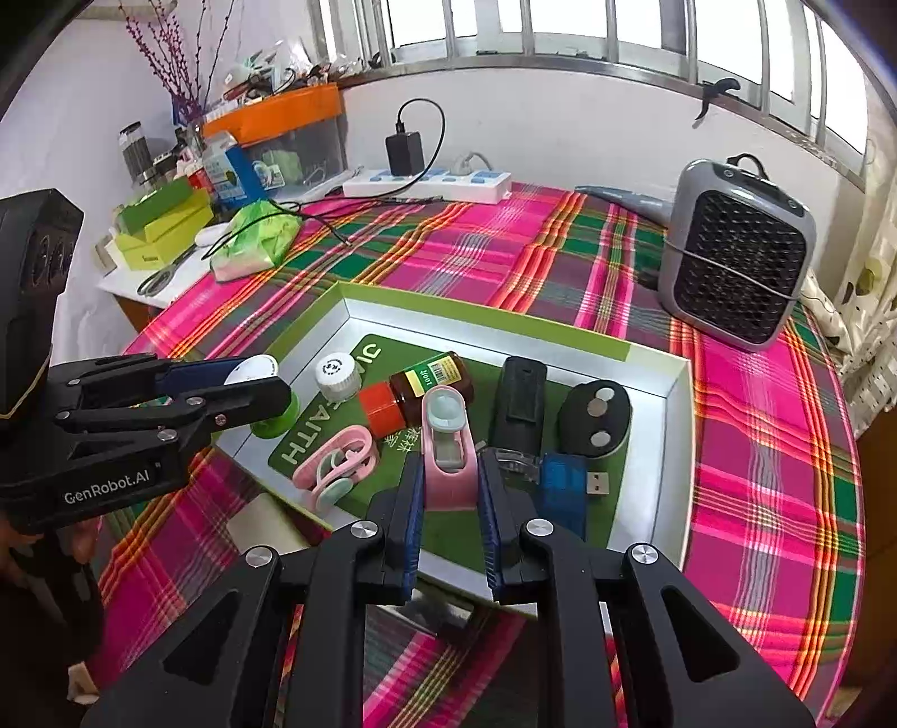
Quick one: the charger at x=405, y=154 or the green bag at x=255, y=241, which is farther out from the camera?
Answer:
Probably the charger.
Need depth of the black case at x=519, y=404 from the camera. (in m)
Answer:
Depth: 0.168 m.
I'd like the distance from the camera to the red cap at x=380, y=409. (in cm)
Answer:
16.7 cm from the camera.
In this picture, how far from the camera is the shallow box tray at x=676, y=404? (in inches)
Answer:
It's roughly 6.4 in from the lens.
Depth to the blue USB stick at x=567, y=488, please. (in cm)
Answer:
Somewhere near 14.2 cm.
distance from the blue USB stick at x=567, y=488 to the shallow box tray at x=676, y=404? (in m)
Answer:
About 0.085 m.
